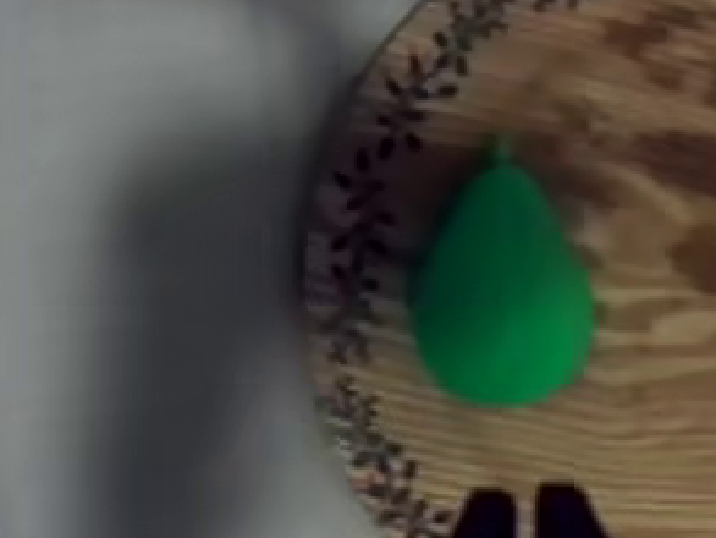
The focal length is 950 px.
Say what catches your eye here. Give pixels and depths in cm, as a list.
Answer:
- pear (504, 297): 29.8 cm

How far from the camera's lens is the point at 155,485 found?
1.154 feet

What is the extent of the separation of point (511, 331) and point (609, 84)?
4.39 inches

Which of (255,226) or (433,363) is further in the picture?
(255,226)

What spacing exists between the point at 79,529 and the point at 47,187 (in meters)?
0.130

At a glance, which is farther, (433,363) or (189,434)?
(189,434)

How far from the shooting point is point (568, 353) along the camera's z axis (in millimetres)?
300

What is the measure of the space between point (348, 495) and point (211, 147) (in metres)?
0.138

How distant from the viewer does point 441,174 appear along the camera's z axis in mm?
341

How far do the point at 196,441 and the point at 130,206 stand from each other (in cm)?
8.9

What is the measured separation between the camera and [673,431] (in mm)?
356

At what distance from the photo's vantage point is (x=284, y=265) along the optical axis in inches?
13.60

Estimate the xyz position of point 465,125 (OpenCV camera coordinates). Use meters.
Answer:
(0.038, -0.052, 0.340)

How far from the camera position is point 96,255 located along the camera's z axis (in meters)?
0.343

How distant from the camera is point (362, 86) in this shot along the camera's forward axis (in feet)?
1.097

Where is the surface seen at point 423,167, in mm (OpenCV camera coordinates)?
(23, -36, 340)

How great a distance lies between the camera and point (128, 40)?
0.337 metres
